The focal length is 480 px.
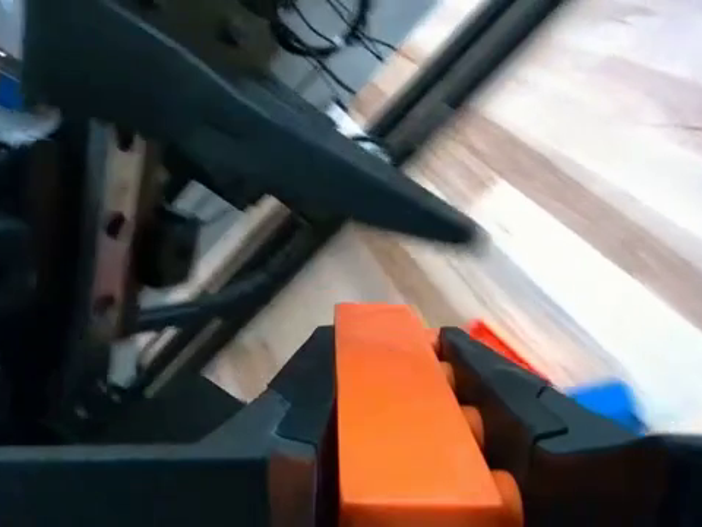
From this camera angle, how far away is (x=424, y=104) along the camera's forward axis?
50.9cm

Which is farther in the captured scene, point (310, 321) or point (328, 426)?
point (310, 321)

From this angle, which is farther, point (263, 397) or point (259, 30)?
point (259, 30)

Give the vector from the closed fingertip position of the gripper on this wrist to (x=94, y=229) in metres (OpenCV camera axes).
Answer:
(-0.072, -0.028, 0.005)

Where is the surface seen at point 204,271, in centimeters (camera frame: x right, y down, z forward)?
(-20.1, 1.1, 65.1)

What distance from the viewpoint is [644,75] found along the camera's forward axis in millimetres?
365

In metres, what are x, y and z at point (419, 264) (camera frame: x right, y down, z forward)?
(0.061, 0.001, 0.427)

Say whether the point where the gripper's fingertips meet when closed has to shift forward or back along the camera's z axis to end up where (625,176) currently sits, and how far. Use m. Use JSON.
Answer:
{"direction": "forward", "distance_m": 0.230}

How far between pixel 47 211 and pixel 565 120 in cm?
39.3

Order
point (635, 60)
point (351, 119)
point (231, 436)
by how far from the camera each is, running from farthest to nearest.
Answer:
point (351, 119) → point (635, 60) → point (231, 436)

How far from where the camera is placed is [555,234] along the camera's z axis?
35.4 cm

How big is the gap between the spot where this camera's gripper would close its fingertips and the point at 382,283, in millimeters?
336

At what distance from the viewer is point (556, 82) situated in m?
0.420

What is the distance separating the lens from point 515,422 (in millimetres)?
68

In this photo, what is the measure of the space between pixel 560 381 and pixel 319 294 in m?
0.258

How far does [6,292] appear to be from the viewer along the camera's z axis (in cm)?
11.2

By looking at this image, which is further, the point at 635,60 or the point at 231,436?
the point at 635,60

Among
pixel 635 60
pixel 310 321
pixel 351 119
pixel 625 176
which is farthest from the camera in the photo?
pixel 351 119

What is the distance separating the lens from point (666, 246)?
0.983ft

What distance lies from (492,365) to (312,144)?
0.051 m

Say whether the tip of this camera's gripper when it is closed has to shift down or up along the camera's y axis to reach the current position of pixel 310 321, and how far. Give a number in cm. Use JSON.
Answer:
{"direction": "down", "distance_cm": 3.9}

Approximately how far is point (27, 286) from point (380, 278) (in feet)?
1.159

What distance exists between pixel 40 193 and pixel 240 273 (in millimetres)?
448

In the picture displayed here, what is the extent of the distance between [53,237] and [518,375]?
0.107m

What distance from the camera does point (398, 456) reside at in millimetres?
64

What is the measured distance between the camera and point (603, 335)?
11.81 inches

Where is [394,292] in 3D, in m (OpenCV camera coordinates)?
(0.039, 0.026, 0.431)
